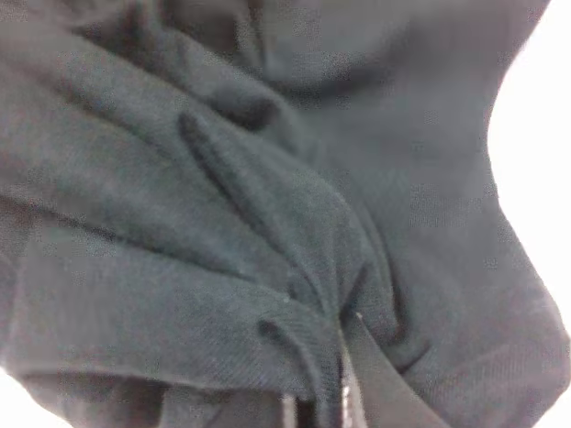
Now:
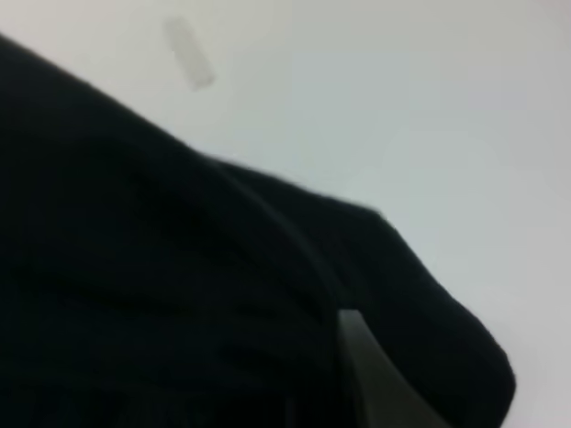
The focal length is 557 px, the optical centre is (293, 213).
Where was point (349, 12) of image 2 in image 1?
out of view
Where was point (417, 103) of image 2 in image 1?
out of view
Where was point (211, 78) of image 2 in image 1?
out of view
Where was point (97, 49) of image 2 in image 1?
out of view
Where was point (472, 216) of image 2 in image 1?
out of view
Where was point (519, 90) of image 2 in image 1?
out of view
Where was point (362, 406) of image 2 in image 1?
on the gripper
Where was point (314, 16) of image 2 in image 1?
out of view
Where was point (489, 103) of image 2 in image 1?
out of view
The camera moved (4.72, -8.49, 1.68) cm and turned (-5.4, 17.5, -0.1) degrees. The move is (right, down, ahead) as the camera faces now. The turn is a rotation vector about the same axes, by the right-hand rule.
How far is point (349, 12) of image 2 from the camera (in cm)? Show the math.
In image 1: out of view, so can't triangulate
Depth ≈ 28.2 cm
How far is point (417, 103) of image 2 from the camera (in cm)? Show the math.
In image 1: out of view, so can't triangulate
Depth ≈ 30.1 cm
